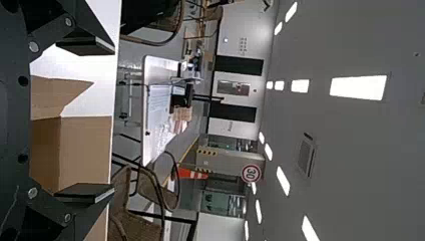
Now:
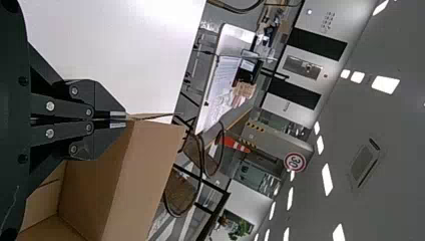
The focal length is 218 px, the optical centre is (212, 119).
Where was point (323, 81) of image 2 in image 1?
[254, 96]
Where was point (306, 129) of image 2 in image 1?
[253, 141]
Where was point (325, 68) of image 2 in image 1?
[252, 84]
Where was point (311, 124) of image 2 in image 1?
[255, 135]
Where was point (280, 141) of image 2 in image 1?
[233, 159]
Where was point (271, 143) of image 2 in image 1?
[226, 163]
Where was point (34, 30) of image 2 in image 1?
out of view
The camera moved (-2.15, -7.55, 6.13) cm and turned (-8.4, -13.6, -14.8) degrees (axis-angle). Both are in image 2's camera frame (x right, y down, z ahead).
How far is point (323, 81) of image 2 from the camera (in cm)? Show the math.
In image 1: (254, 96)
Lens distortion: small
With the camera's turn undone = (254, 96) rotated by (8.4, 13.6, 14.8) degrees = (322, 80)
Disparity in x = 322 - 323 = -1 px, too small to triangulate
Depth: about 802.8 cm
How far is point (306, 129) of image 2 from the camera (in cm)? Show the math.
In image 1: (253, 141)
Lens distortion: small
With the camera's turn undone = (253, 141) rotated by (8.4, 13.6, 14.8) degrees = (306, 127)
Disparity in y = 127 - 129 = -2 px, too small to triangulate
Depth: about 864.0 cm
